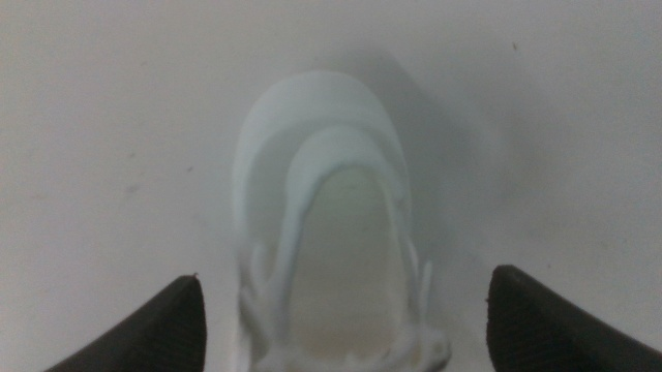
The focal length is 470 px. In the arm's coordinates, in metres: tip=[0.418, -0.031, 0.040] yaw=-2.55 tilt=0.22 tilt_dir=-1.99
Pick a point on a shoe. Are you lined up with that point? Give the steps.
Shoe: at (331, 207)
Spot straight below the gripper: (335, 267)
Error right in the picture ≈ 0.000 m
Error up in the picture ≈ 0.018 m
Picture right, in the arm's axes = (cos(yaw), sin(yaw)) = (cos(-2.55), sin(-2.55)) = (-0.830, -0.558)
Picture up, in the arm's axes = (-sin(yaw), cos(yaw)) = (0.558, -0.830)
Move = error right × picture right + error up × picture up = 0.000 × (-0.830, -0.558) + 0.018 × (0.558, -0.830) = (0.010, -0.015) m
Target = tip + move = (0.418, -0.031) + (0.010, -0.015) = (0.428, -0.046) m
Length of the move = √(0.010² + (-0.015)²) = 0.018 m
Lined up (within 0.02 m)? 0.018 < 0.02, so yes
